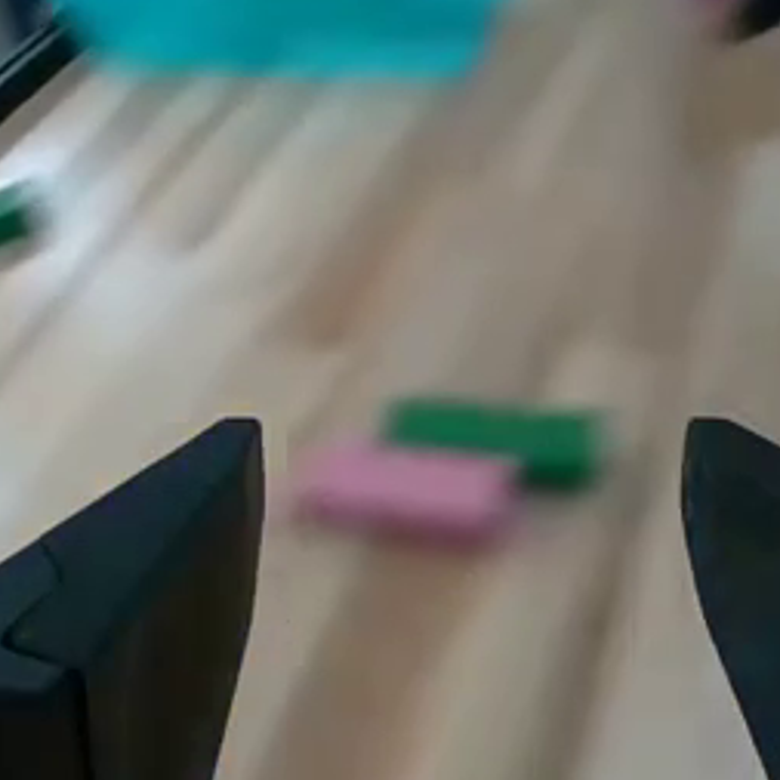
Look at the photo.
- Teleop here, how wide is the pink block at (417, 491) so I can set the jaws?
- 0.028 meters
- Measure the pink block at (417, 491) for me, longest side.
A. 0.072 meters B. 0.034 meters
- A.
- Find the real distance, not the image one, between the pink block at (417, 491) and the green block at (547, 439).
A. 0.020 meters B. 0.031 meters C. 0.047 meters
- C.
